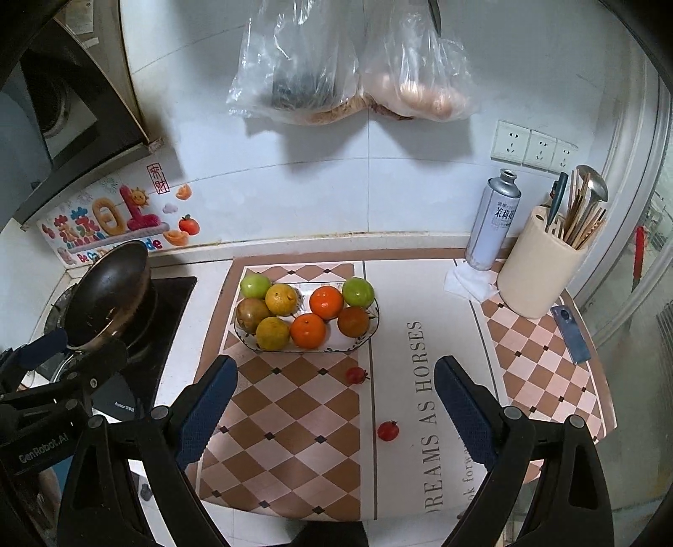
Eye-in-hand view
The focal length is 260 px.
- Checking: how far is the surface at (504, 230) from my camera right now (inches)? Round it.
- roughly 19 in
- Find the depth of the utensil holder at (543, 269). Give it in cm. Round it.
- roughly 38 cm
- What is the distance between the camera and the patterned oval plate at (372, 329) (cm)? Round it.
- roughly 46 cm
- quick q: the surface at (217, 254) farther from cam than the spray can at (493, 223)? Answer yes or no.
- yes
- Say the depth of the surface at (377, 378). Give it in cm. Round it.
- roughly 42 cm
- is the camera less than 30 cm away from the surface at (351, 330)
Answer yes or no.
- no
